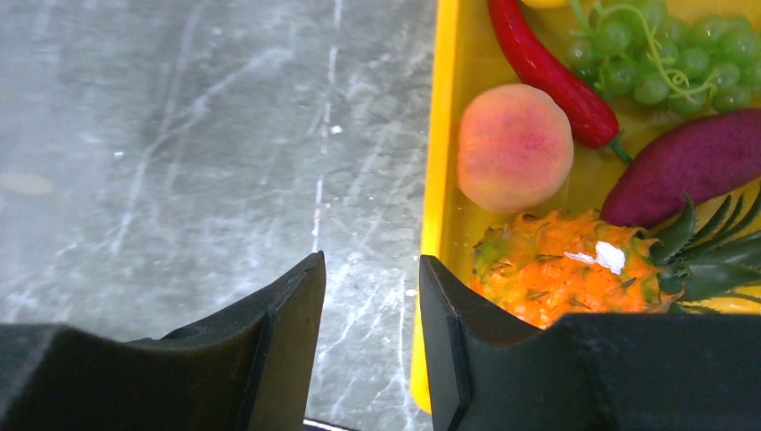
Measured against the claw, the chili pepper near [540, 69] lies right.
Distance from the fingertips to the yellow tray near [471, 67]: 0.187 m.
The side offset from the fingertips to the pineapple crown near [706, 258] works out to 0.185 m to the right.
